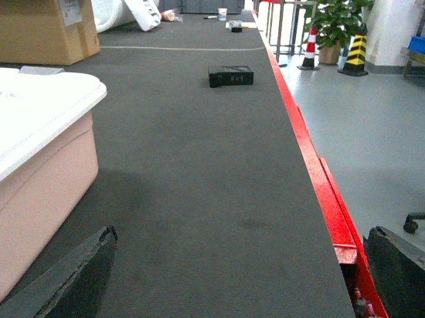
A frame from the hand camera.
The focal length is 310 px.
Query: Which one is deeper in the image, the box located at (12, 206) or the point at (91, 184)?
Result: point at (91, 184)
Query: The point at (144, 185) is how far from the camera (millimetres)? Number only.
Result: 489
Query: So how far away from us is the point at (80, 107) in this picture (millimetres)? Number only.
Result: 380
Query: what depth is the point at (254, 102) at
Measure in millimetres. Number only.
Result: 827
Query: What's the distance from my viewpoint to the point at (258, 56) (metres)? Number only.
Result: 1.301
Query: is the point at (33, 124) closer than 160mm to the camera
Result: Nope.
